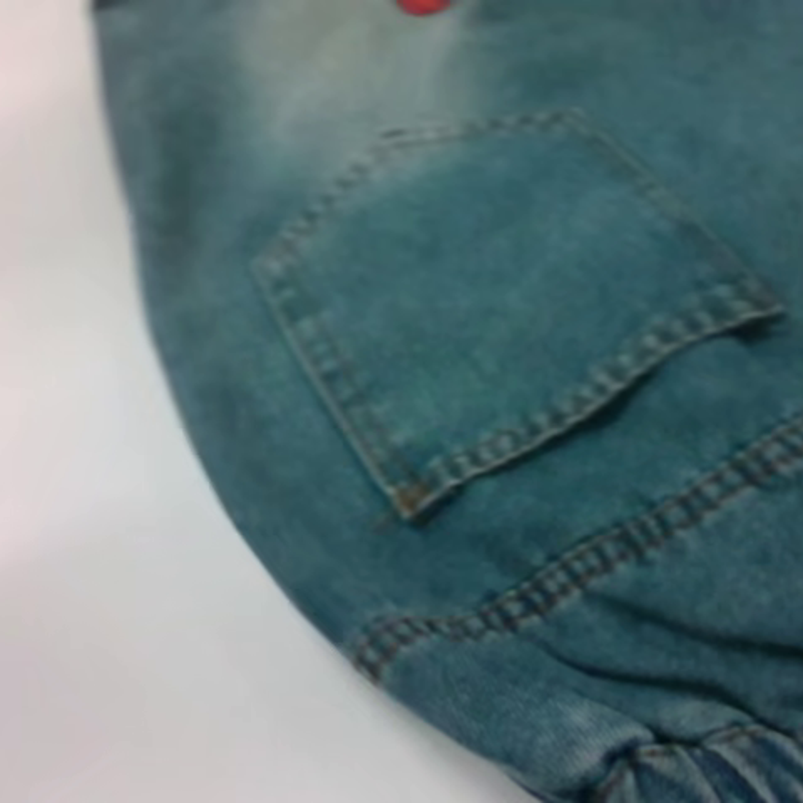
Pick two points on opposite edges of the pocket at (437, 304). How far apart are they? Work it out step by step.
Physical size ≈ 12.8 cm
Opposite edges: (310, 376), (655, 184)
Size in pixels = √((655 − 310)² + (376 − 184)²) = 395 px
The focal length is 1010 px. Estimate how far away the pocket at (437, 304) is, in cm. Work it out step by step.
Distance from the camera = focal length × physical size / size in pixels = 1010 × 12.8 / 395 = 32.7 cm
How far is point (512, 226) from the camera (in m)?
0.331
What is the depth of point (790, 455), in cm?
25.4
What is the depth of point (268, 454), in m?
0.294
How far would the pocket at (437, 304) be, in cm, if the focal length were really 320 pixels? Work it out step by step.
Distance from the camera = focal length × physical size / size in pixels = 320 × 12.8 / 395 = 10.4 cm
